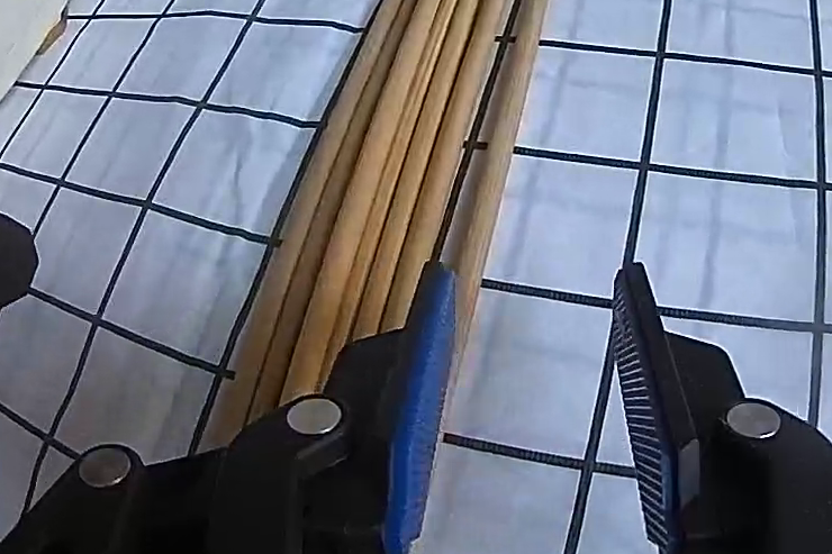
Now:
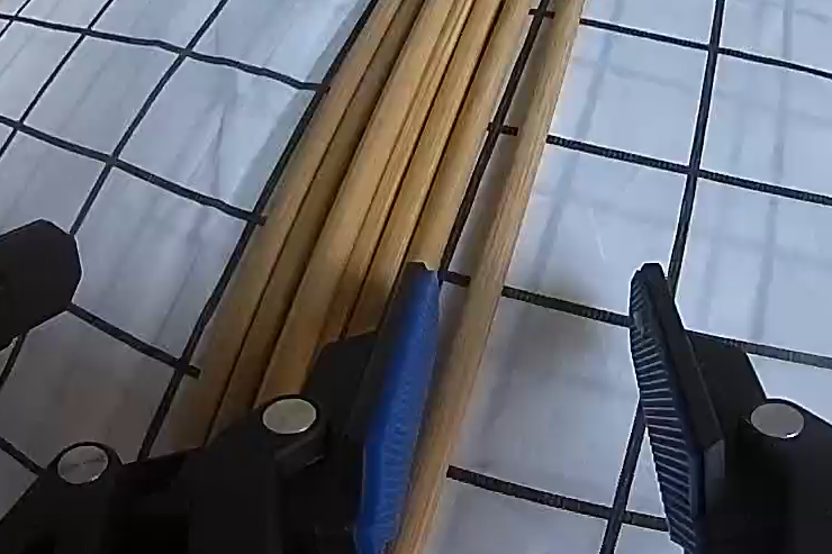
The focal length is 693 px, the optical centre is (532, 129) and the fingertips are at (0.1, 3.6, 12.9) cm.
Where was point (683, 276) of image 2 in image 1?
[638, 257]
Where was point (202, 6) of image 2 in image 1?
[212, 62]
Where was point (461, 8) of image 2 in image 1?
[435, 41]
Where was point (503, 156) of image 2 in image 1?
[476, 168]
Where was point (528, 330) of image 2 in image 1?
[506, 315]
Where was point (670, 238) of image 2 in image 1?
[625, 225]
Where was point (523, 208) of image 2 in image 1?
[496, 211]
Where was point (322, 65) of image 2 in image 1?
[320, 105]
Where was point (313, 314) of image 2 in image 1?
[323, 319]
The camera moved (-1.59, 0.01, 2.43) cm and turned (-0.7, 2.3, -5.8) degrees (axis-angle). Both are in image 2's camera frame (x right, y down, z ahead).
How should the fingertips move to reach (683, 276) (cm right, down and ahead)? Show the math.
Match in image 1: (638, 257)
Lens distortion: small
Without the rotation = (638, 257) rotated by (0.7, -2.3, 5.8) degrees = (597, 256)
Parallax in x = 597 - 683 = -86 px
Pixels from centre = 597 - 532 = 65 px
Depth = (focal length × move right - pixels from centre × move ahead) / parallax = (693 × (-1.59) - 65 × 2.43) / (-86) = (-1101.87 - 157.95) / (-86) = -1259.82 / (-86) = 14.6 cm
Right of the camera = (x - centre x) × depth / focal length = (683 - 532) × 14.6 / 693 = 3.2 cm
Down from the camera = (y - centre y) × depth / focal length = (276 - 129) × 14.6 / 693 = 3.1 cm
From the fingertips = (right, down, depth) - fingertips = (3.2, 3.1, 14.6) - (0.1, 3.6, 12.9) = (3.1, -0.5, 1.7) cm
Would the fingertips close on that exact spot? no
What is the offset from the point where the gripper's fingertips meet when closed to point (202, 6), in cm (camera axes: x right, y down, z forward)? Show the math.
Match in image 1: (212, 62)
Lens distortion: too large to triangulate
Depth ≈ 19.2 cm
Right of the camera ≈ -10.1 cm
Down from the camera ≈ -3.8 cm
From the fingertips = (right, down, depth) - fingertips = (-10.1, -3.8, 19.2) - (0.1, 3.6, 12.9) = (-10.2, -7.4, 6.3) cm
Would the fingertips close on that exact spot? no
